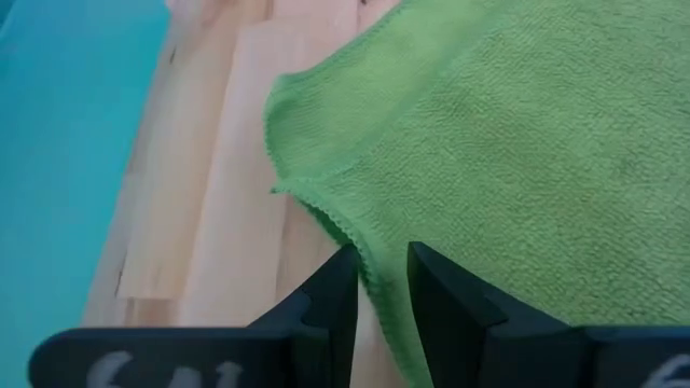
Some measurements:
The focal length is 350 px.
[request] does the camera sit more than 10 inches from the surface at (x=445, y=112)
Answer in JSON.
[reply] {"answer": false}
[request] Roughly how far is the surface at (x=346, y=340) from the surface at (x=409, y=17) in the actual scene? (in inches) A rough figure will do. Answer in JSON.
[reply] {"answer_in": 6}
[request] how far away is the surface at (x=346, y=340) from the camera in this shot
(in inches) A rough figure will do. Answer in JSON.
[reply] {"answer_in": 3}
